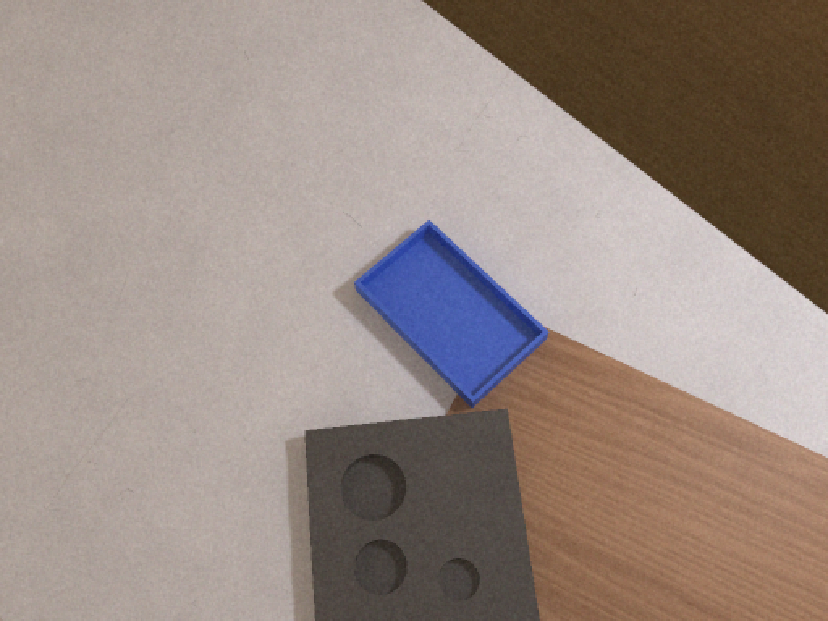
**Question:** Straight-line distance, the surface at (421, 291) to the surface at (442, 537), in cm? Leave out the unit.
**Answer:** 16.2

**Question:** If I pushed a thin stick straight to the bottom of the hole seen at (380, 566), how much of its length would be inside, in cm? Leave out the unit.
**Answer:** 0.7

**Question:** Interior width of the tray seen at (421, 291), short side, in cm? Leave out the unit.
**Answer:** 6.3

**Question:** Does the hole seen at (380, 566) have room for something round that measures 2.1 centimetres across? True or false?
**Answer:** True.

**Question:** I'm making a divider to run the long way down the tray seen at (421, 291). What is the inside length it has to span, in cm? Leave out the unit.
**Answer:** 10.7

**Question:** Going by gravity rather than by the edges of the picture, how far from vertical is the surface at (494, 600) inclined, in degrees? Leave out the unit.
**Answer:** 90

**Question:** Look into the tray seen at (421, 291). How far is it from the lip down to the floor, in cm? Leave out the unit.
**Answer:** 1.2

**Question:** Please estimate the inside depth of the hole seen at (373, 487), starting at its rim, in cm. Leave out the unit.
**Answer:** 0.9

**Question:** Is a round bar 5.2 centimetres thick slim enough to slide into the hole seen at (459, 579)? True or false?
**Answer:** False.

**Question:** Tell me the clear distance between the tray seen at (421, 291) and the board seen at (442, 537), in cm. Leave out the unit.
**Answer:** 0.5

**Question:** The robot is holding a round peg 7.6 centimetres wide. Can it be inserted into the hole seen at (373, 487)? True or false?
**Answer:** False.

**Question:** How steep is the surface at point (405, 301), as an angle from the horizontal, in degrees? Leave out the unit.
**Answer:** 0

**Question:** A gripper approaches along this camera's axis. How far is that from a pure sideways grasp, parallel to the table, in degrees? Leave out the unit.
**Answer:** 68

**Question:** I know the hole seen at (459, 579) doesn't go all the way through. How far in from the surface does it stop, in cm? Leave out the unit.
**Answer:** 0.6

